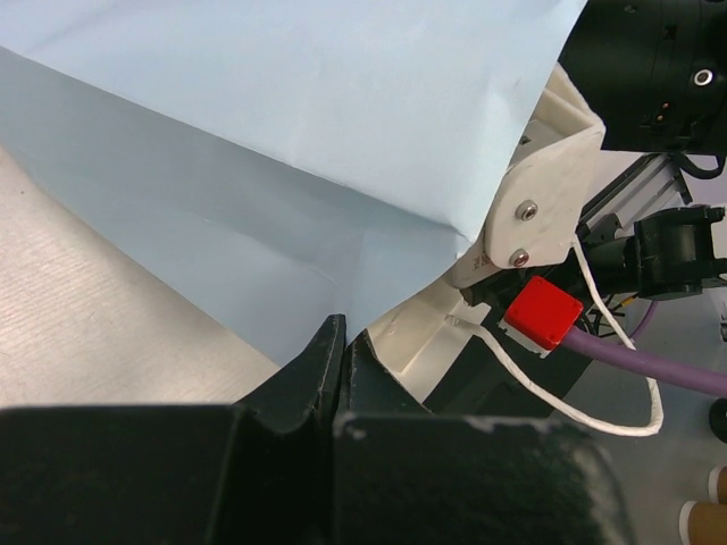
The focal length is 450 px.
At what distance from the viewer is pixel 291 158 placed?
5.14 inches

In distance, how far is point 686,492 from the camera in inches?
23.31

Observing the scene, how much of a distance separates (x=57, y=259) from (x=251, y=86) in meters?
0.207

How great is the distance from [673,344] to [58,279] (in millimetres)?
721

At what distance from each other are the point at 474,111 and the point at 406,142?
0.063 ft

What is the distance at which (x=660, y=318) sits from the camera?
61.5 cm

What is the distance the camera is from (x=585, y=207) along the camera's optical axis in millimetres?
560

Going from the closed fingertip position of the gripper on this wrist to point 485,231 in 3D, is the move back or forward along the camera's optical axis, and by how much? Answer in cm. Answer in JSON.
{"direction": "back", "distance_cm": 2.1}

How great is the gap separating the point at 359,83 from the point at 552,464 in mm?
115

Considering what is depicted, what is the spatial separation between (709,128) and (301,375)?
0.175 metres

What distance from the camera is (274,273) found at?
7.05 inches

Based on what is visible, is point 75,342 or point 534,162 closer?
point 534,162

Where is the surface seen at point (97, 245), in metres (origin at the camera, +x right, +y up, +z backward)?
(-0.168, 0.020, -0.282)

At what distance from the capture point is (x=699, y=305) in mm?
675

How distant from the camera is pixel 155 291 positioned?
0.296m

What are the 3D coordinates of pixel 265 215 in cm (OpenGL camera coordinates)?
(-3.5, 2.3, -16.1)

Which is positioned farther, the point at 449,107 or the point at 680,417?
the point at 680,417

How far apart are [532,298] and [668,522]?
24.29 inches

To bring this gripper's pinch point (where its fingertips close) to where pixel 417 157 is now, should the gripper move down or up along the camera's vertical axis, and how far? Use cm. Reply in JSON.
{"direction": "up", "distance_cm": 4.9}

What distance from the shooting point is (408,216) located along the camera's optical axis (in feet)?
0.389

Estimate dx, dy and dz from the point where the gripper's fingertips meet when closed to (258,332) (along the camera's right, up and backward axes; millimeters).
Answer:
(-41, -7, -50)

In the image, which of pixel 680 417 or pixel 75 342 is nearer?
pixel 75 342

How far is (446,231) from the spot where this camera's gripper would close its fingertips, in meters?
0.053

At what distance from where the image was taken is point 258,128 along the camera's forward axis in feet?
0.449

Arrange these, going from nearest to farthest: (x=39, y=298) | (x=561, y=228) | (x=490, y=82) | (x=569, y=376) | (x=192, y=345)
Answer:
(x=490, y=82), (x=561, y=228), (x=39, y=298), (x=192, y=345), (x=569, y=376)

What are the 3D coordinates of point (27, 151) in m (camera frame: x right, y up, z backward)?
(-0.194, 0.073, -0.256)

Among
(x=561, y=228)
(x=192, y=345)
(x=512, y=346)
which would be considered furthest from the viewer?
(x=512, y=346)
